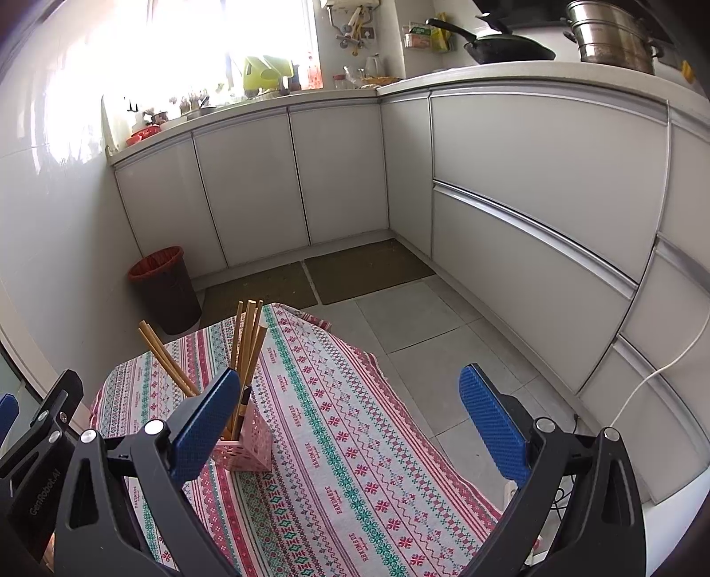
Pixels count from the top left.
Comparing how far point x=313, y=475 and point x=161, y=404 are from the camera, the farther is point x=161, y=404.
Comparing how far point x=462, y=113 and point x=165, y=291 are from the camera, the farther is point x=165, y=291.
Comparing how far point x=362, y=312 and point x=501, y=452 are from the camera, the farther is point x=362, y=312.
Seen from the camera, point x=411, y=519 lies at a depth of 22.9 cm.
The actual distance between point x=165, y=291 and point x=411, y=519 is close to 101.4 cm.
